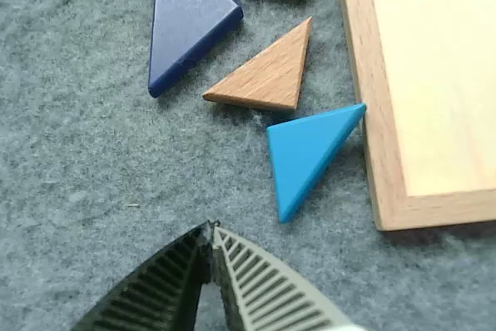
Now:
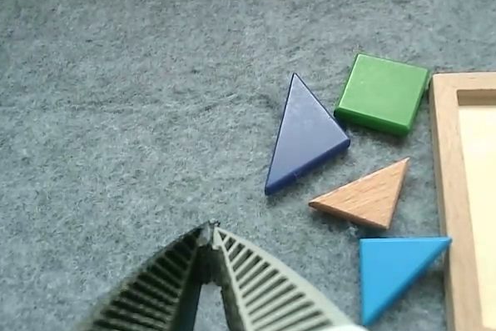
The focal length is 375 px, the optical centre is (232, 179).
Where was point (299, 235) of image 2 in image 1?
[200, 137]
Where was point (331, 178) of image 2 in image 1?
[228, 62]
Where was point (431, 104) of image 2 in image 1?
out of view
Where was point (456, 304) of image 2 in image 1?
[377, 178]
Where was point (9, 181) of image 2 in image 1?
out of view
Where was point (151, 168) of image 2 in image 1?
[13, 92]
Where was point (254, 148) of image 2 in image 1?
[132, 43]
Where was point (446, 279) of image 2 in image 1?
[366, 153]
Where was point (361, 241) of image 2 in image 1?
[268, 129]
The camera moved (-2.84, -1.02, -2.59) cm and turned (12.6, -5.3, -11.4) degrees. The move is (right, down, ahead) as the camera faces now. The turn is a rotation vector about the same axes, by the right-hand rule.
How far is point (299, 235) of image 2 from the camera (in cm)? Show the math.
Match in image 1: (200, 137)
Lens distortion: small
Without the rotation = (200, 137) rotated by (-12.6, 5.3, 11.4) degrees = (235, 217)
Disparity in x = 235 − 299 = -64 px
Pixels from centre = 235 − 232 = 3 px
Depth = (focal length × move right − pixels from centre × move ahead) / disparity = (375 × (-2.84) − 3 × (-2.59)) / (-64) = (-1065 − (-7.77)) / (-64) = -1057.23 / (-64) = 16.5 cm
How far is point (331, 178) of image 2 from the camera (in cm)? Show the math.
Match in image 1: (228, 62)
Lens distortion: small
Without the rotation = (228, 62) rotated by (-12.6, 5.3, 11.4) degrees = (277, 152)
Disparity in x = 277 − 331 = -54 px
Pixels from centre = 277 − 232 = 45 px
Depth = (focal length × move right − pixels from centre × move ahead) / disparity = (375 × (-2.84) − 45 × (-2.59)) / (-54) = (-1065 − (-116.55)) / (-54) = -948.45 / (-54) = 17.6 cm
